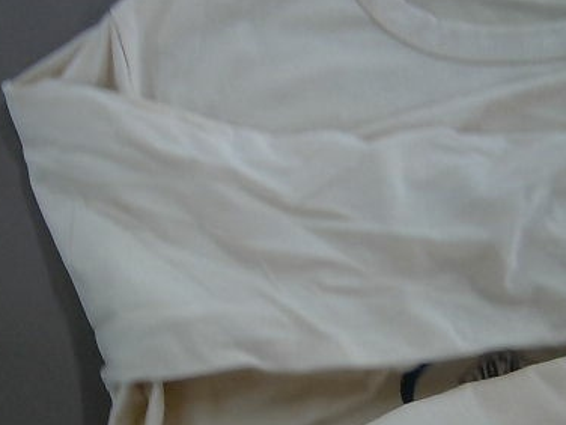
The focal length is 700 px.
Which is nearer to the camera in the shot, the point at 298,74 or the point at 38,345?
the point at 38,345

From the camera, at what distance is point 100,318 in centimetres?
29.1

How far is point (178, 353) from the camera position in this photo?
0.938ft

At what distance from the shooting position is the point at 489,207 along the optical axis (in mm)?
323

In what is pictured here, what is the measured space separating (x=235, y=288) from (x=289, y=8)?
0.438 ft

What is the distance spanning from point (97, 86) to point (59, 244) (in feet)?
0.247

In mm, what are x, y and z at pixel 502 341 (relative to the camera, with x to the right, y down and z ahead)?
(97, 58, 315)

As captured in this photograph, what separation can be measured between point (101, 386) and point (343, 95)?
17.0cm

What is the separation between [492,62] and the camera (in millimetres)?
336

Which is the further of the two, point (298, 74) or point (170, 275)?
point (298, 74)

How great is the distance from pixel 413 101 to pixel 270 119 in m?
0.066

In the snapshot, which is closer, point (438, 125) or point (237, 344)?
point (237, 344)

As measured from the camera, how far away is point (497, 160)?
327 millimetres

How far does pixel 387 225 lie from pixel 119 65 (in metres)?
0.142

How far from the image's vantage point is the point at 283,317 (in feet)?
0.996

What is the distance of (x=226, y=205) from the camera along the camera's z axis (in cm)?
31.6

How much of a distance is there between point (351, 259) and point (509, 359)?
0.276 ft

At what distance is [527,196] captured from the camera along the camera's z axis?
0.326 m

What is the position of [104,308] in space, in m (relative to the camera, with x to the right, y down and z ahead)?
(-0.076, 0.041, 0.292)

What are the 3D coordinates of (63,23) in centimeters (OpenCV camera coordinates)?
(-10.1, -8.7, 32.4)

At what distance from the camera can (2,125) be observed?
31.0 centimetres
